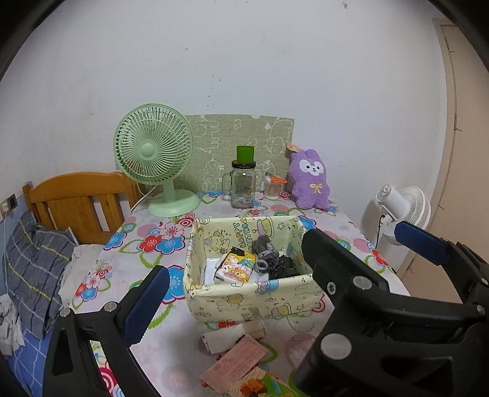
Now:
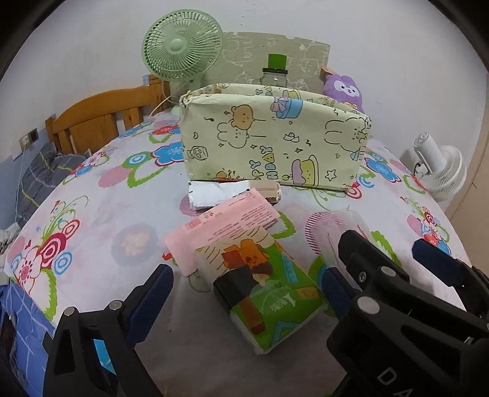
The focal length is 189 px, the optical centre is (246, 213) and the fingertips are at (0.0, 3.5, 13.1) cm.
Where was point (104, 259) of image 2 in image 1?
[161, 391]
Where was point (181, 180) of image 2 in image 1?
[190, 322]
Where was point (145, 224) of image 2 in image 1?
[179, 365]
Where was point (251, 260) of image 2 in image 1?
[255, 389]
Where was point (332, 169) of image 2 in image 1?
[301, 304]
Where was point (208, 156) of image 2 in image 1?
[212, 316]
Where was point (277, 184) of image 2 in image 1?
[262, 325]
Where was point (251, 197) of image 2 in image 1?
[247, 342]
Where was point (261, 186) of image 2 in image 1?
[252, 330]
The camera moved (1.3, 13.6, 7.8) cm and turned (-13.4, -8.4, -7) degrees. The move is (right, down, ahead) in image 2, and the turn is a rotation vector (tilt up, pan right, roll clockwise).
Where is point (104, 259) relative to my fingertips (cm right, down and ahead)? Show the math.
Match in image 1: (161, 391)
Lens distortion: too large to triangulate
Depth ≈ 12.5 cm
Right of the camera ≈ -12.2 cm
Down from the camera ≈ 4.0 cm
Offset = (right, down, depth) - fingertips = (-12.2, 4.0, 12.5) - (0.0, 3.5, 13.1) = (-12.2, 0.5, -0.6) cm
Would closing now pinch that exact spot? no
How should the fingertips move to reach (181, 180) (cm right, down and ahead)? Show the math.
Match in image 1: (190, 322)
Lens distortion: too large to triangulate
Depth ≈ 21.1 cm
Right of the camera ≈ -7.6 cm
Down from the camera ≈ -3.8 cm
Offset = (right, down, depth) - fingertips = (-7.6, -3.8, 21.1) - (0.0, 3.5, 13.1) = (-7.6, -7.3, 8.0) cm
Would closing now pinch that exact spot? no
